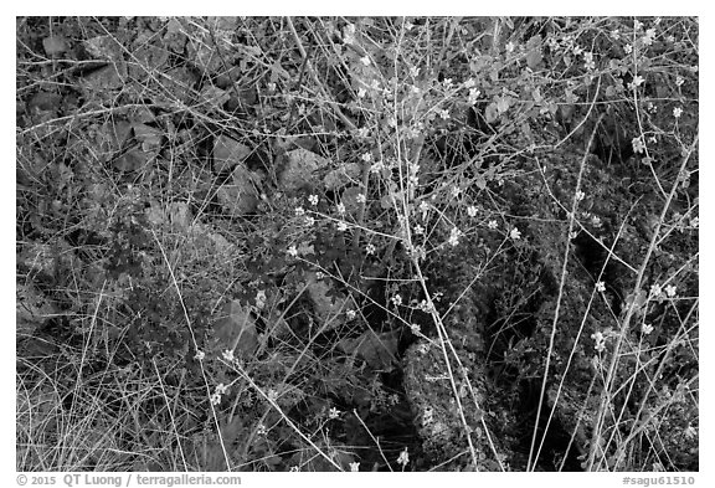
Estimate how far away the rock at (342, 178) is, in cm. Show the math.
Endpoints: (323, 183), (361, 167)
Physical size ≈ 14.1 cm
Apparent size = √((361 − 323)² + (183 − 167)²) = 41 px
Focal length ≈ 850 px
Depth = focal length × physical size ÷ apparent size = 850 × 14.1 ÷ 41 = 292.3 cm
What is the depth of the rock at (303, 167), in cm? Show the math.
Endpoints: (281, 170), (325, 170)
Physical size ≈ 15.5 cm
Apparent size = 325 − 281 = 44 px
Depth = focal length × physical size ÷ apparent size = 850 × 15.5 ÷ 44 = 299.4 cm
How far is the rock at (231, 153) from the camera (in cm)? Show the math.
Endpoints: (211, 151), (250, 151)
Physical size ≈ 14.1 cm
Apparent size = 250 − 211 = 39 px
Depth = focal length × physical size ÷ apparent size = 850 × 14.1 ÷ 39 = 307.3 cm
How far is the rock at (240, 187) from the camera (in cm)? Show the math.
Endpoints: (239, 164), (239, 216)
Physical size ≈ 18.5 cm
Apparent size = 216 − 164 = 52 px
Depth = focal length × physical size ÷ apparent size = 850 × 18.5 ÷ 52 = 302.4 cm
